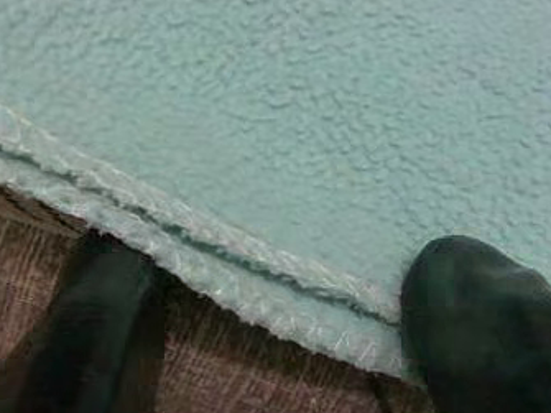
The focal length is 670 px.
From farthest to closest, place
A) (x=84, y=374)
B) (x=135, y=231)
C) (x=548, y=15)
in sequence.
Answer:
(x=548, y=15)
(x=135, y=231)
(x=84, y=374)

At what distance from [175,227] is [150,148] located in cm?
1.3

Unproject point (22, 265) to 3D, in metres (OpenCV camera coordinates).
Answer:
(-0.040, 0.009, 0.104)

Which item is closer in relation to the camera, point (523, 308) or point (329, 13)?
point (523, 308)

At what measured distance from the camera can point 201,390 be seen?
0.367 ft

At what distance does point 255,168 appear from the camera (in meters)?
0.097

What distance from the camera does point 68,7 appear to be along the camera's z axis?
9.8 cm

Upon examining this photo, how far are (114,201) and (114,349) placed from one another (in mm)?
26

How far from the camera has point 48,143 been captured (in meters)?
0.090

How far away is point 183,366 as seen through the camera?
108 millimetres

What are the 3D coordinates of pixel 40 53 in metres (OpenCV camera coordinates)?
(-0.033, -0.022, 0.093)

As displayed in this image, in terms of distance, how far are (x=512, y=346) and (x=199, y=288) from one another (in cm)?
4.0

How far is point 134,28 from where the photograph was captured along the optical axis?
0.099 m

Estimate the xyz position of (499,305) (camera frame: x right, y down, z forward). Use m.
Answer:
(0.028, 0.012, 0.083)

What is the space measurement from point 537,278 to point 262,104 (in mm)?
46

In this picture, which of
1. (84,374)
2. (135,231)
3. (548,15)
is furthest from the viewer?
(548,15)

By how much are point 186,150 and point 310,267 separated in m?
0.024

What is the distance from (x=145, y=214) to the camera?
8.9 cm

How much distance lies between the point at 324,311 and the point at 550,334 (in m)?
0.030

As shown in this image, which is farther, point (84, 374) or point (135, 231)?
point (135, 231)

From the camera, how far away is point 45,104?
3.61 inches

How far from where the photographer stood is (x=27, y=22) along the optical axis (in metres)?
0.095
